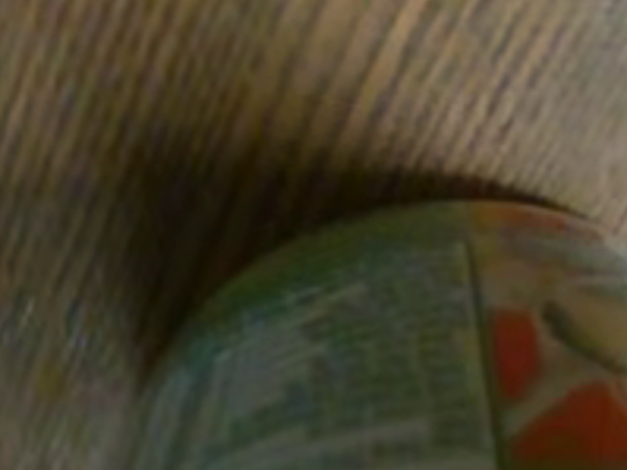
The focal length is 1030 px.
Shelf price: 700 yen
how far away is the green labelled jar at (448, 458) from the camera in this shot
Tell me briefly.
About 6.7 cm.

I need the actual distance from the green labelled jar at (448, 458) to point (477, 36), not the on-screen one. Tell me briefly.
Around 4.3 cm.

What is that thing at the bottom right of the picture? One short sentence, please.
It looks like a rounded container with a printed label, though it's blurry.

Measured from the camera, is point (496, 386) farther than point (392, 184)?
no

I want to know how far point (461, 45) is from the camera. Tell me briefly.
The depth is 9.4 cm.

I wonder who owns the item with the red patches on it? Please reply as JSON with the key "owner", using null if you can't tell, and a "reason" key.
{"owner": null, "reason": "The photo can't show who owns it."}

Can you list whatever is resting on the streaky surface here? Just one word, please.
Container

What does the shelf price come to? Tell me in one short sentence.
The shelf price is 700 yen.

